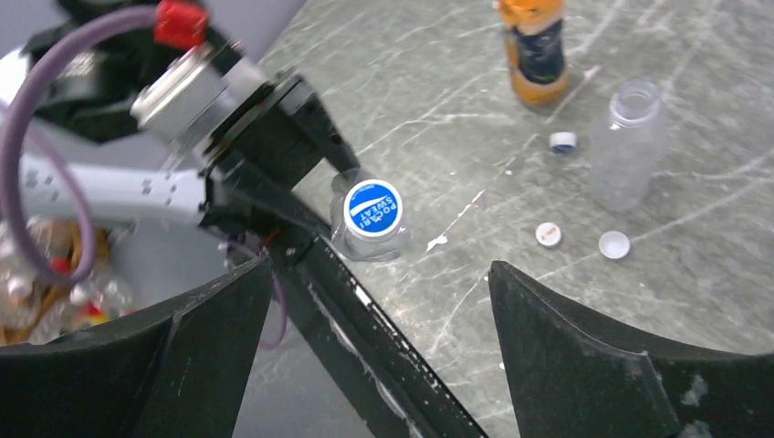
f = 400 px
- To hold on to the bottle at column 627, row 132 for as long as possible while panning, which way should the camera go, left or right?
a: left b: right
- b
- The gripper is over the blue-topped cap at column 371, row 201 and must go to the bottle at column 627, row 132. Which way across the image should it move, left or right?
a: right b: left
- a
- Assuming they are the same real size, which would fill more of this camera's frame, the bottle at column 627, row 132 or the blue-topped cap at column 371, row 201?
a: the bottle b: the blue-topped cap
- b
